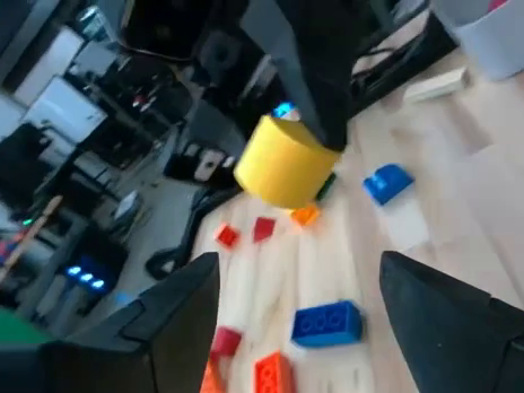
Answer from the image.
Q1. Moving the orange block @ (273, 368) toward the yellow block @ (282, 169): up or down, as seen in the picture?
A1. up

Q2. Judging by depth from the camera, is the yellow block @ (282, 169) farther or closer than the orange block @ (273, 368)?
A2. closer

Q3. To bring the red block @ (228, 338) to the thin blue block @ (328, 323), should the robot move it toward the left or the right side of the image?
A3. right

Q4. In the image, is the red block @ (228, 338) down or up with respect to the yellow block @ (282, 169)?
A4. down

